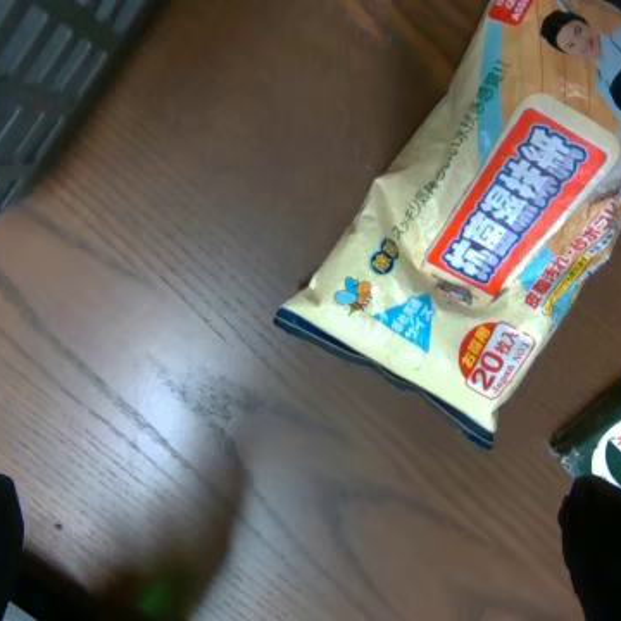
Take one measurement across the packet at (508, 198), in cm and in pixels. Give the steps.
True span ≈ 11.0 cm
Edges: (415, 134), (602, 263)
Span in pixels = √((602 - 415)² + (263 - 134)²) = 227 px
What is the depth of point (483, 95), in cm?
25.0
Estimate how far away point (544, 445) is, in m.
0.32
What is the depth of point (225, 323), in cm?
32.4
